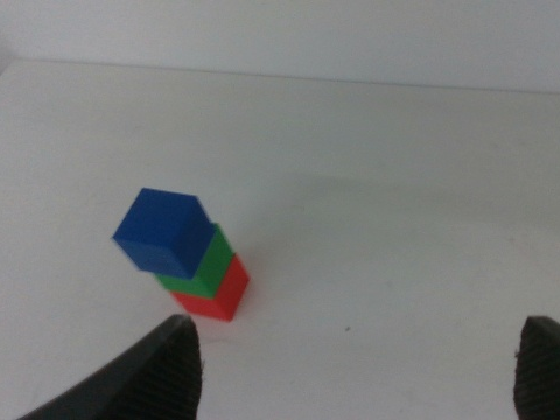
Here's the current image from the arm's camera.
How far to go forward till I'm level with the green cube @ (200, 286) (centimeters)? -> 30.1 cm
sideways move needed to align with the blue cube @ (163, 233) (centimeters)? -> left 13.4 cm
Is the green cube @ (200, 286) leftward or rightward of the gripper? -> left
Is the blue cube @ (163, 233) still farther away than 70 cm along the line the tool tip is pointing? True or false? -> false
